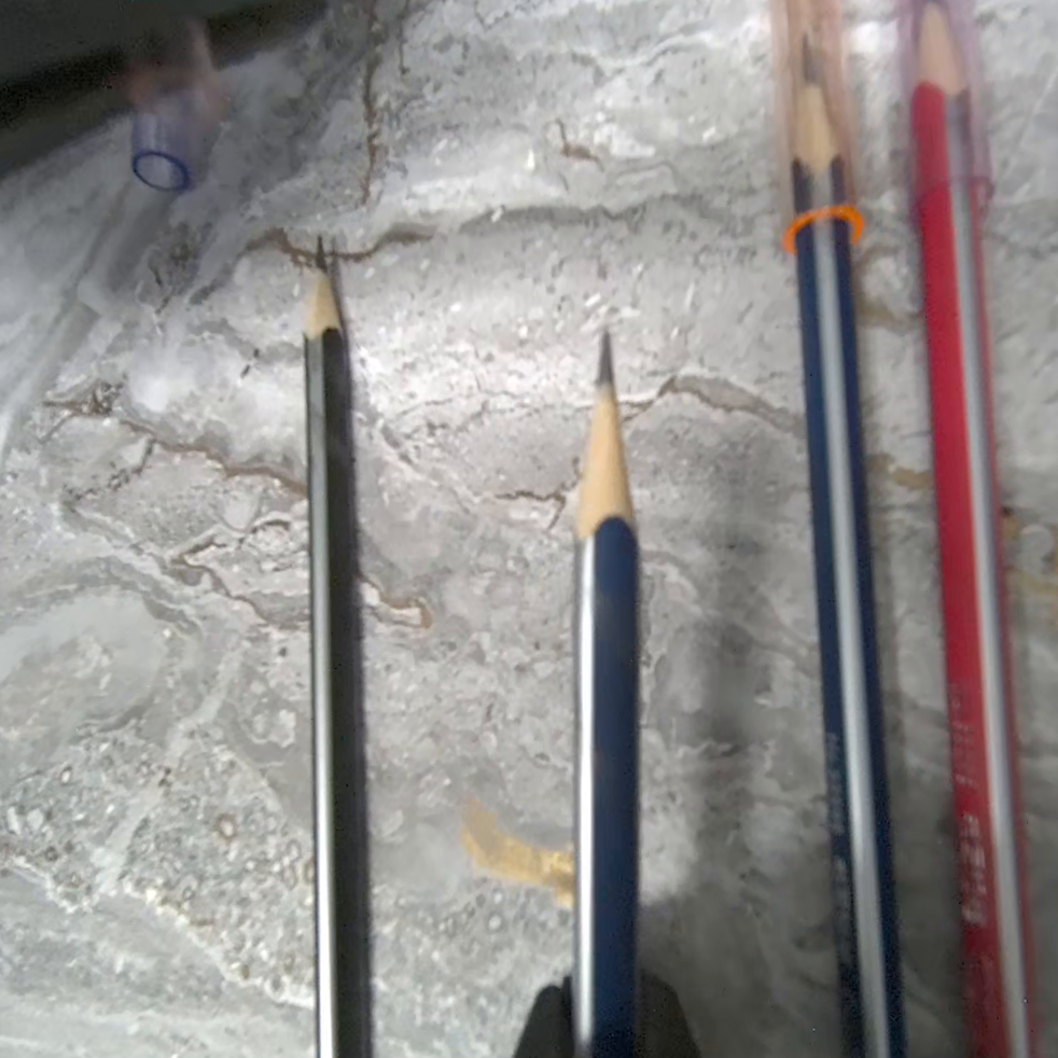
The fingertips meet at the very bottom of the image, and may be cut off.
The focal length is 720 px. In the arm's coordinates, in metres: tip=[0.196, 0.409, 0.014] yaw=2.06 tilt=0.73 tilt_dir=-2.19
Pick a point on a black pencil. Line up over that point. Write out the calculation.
Black pencil: pixel (335, 656)
Where the gripper would land: (622, 1031)
Gap right in the image ~ -0.052 m
Gap up in the image ~ 0.048 m
Image right, in the arm's axes = (cos(yaw), sin(yaw)) = (cos(2.06), sin(2.06)) = (-0.470, 0.883)
Image up, in the arm's axes = (-sin(yaw), cos(yaw)) = (-0.883, -0.470)
Move = gap right * image right + gap up * image up = -0.052 * (-0.470, 0.883) + 0.048 * (-0.883, -0.470) = (-0.018, -0.068) m
Target = tip + move = (0.196, 0.409) + (-0.018, -0.068) = (0.178, 0.341) m
Length of the move = sqrt((-0.018)**2 + (-0.068)**2) = 0.070 m
Lined up to begin with (within 0.02 m)? 0.070 >= 0.02, so no
